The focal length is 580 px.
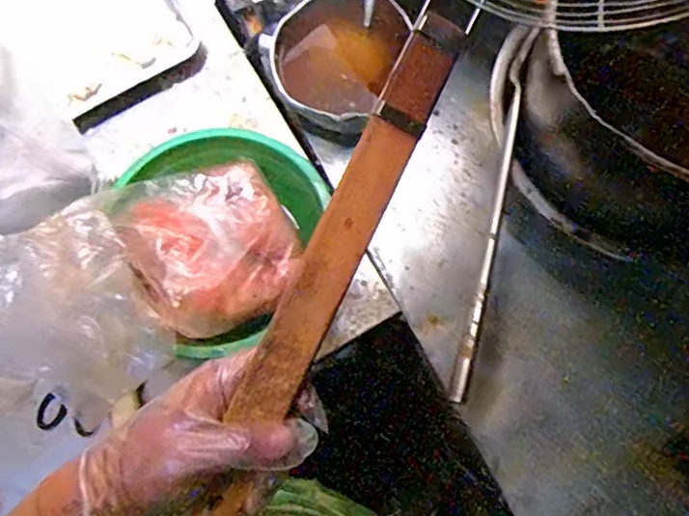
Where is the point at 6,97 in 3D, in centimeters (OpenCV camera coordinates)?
(-33.4, -15.9, 58.8)

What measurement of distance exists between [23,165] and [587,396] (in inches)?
26.80

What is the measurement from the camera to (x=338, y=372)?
2.291 feet

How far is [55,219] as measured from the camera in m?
0.606

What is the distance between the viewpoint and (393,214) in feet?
2.396

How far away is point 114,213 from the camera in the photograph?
633 millimetres

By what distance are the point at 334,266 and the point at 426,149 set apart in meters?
0.430

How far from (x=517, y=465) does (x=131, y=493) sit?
474 millimetres

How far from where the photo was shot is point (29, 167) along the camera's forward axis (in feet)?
2.177

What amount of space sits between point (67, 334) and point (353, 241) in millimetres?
353

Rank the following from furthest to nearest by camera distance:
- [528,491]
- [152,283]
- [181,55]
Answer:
[181,55]
[528,491]
[152,283]

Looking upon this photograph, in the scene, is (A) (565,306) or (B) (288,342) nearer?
(B) (288,342)

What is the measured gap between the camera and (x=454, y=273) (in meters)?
0.722

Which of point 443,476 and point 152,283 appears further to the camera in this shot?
point 443,476

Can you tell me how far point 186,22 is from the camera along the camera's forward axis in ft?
2.613

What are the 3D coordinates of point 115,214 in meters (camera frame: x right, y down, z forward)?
(-0.241, -0.047, 0.628)

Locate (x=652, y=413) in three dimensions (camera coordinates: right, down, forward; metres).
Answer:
(0.334, 0.168, 0.621)

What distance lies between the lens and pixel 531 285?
0.659 m

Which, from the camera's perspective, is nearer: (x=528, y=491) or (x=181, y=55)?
(x=528, y=491)

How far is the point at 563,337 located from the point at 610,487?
0.166 m

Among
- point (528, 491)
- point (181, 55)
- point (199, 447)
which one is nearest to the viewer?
point (199, 447)

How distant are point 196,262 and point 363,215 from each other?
315mm

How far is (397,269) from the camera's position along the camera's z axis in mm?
719
